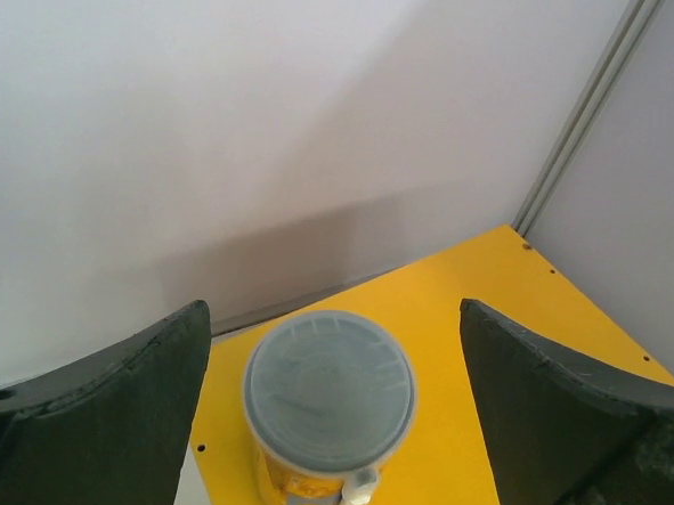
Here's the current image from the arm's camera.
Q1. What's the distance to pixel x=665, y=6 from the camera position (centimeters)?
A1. 59.5

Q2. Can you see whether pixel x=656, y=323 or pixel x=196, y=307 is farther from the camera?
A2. pixel x=656, y=323

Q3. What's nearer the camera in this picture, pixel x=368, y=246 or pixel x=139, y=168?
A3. pixel x=139, y=168

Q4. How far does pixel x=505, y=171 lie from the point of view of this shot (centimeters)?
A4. 80.2

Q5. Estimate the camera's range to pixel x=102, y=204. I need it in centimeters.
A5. 50.9

